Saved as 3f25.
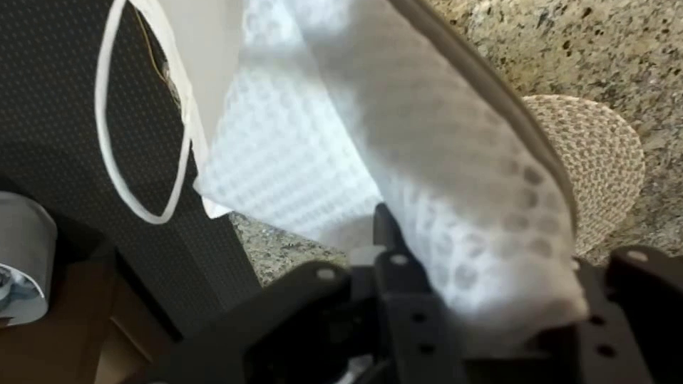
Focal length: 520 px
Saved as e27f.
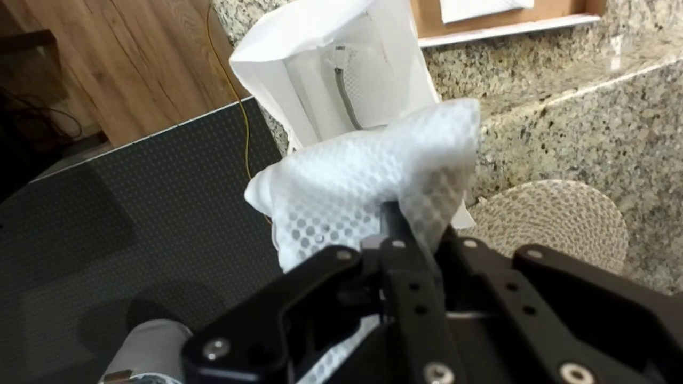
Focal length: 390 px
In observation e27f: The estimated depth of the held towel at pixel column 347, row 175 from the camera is 0.166 metres.
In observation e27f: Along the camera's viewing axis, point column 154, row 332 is 1.615 metres out.
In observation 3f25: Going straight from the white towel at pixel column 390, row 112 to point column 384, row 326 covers 0.055 metres.
